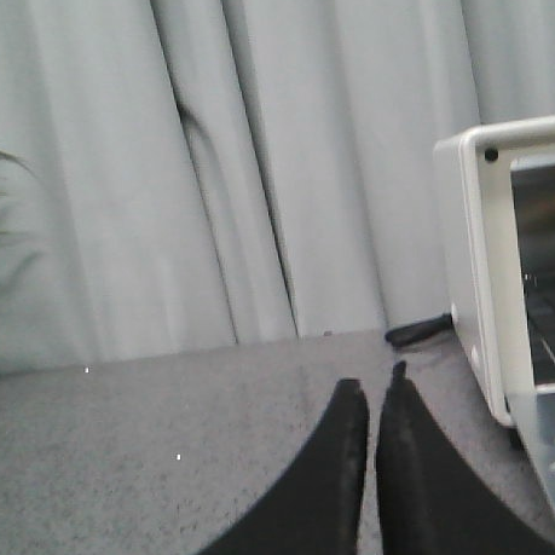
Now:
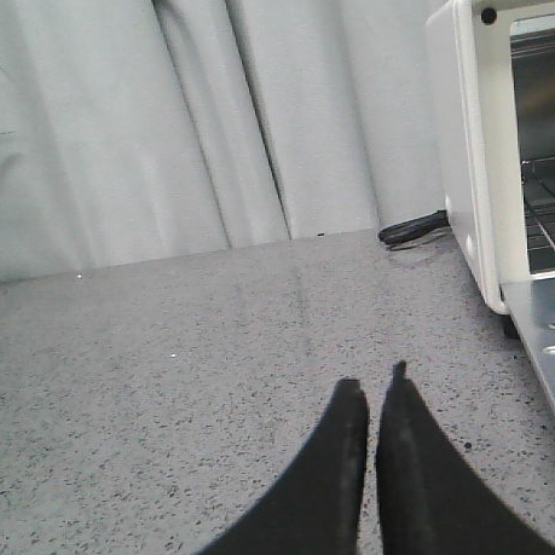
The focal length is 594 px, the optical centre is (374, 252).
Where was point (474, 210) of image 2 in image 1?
[479, 323]
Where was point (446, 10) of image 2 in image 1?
[452, 146]
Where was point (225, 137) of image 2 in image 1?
[240, 238]
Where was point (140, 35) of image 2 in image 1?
[168, 144]
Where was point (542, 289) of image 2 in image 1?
[546, 404]
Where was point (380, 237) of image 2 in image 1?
[387, 338]
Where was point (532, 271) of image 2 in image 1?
[536, 384]
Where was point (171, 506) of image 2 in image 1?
out of view
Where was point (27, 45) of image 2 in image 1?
[61, 150]
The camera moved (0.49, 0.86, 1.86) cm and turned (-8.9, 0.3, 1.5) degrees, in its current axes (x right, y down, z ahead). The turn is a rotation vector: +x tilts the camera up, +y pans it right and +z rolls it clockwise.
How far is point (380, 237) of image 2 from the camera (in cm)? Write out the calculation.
In image 1: (387, 338)
Lens distortion: small
With the camera's turn undone = (387, 338) rotated by (8.9, -0.3, -1.5) degrees = (385, 245)
Parallax in y = 245 - 237 = 8 px, too small to triangulate
Estimated depth: about 60.8 cm
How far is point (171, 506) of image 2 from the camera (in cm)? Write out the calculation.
In image 1: out of view, so can't triangulate
Estimated depth: about 27.6 cm
